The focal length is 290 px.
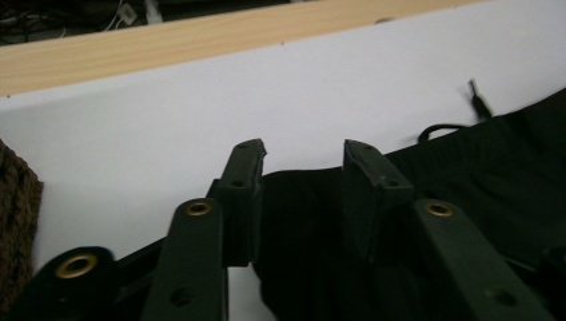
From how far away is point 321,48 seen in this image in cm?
25.0

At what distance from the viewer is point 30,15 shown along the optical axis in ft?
4.191

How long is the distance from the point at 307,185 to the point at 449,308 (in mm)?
107

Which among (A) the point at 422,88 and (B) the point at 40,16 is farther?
(B) the point at 40,16

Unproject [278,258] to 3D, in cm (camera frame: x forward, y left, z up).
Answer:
(13.7, 0.2, -4.7)

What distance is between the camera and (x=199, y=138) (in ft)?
0.603

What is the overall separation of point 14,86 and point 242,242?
259 mm

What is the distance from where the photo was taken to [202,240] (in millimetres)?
62

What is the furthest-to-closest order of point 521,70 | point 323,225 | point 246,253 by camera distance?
point 521,70
point 323,225
point 246,253

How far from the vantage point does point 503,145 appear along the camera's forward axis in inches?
7.54

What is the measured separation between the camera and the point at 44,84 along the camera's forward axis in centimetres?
22.7

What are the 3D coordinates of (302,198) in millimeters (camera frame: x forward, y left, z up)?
(151, -10, -20)

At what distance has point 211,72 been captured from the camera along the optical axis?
0.222 meters

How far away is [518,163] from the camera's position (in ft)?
0.611

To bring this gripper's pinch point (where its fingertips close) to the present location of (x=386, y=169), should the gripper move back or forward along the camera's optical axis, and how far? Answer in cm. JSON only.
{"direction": "back", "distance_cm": 2.8}

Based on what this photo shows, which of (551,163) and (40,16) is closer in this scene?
(551,163)

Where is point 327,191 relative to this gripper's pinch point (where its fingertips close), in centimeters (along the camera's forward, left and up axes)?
(4.4, -1.5, -1.0)

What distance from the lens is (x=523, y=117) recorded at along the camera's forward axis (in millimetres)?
200

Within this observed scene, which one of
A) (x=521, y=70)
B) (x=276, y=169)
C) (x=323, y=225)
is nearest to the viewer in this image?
(x=323, y=225)

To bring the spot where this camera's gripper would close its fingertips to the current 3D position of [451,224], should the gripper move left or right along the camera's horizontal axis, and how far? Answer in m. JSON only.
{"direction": "right", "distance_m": 0.030}

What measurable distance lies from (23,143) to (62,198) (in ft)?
0.169

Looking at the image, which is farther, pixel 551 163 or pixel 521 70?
pixel 521 70

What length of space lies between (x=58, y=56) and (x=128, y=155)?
155 mm

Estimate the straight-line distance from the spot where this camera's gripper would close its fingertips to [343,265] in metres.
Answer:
0.046

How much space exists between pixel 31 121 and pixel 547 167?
332 mm

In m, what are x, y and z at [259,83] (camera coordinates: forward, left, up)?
(0.218, 0.018, 0.058)

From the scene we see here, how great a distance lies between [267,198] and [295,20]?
233 millimetres
